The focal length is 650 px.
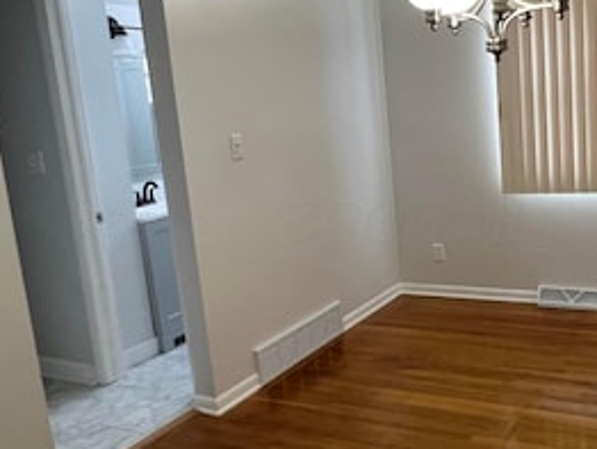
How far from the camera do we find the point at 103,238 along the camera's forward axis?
3.85 metres

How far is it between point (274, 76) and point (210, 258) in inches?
42.3

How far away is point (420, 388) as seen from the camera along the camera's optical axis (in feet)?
10.6

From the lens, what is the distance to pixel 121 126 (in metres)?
3.97

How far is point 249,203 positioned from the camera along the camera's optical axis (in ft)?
11.4

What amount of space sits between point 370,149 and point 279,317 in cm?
141

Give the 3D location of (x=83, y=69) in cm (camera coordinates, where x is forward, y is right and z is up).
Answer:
(372, -108, 82)

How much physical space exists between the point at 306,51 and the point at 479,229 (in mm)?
1664

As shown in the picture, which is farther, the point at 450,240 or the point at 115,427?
the point at 450,240

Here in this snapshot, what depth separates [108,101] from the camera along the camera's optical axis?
3.88 meters

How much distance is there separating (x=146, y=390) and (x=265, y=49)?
195cm

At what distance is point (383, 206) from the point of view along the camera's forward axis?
4.61 meters

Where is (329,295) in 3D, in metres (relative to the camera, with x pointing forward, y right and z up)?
(4.08, 0.23, -0.44)

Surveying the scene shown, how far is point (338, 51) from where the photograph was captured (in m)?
4.11

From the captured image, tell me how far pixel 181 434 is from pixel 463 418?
1.31 meters

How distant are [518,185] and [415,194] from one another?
2.62 feet

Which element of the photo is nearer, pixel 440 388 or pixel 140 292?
pixel 440 388

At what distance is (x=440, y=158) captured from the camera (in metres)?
4.42

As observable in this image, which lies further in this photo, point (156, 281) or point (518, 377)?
point (156, 281)

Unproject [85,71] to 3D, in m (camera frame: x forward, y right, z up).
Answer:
(3.73, -1.07, 0.81)

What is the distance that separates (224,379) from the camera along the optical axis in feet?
11.0
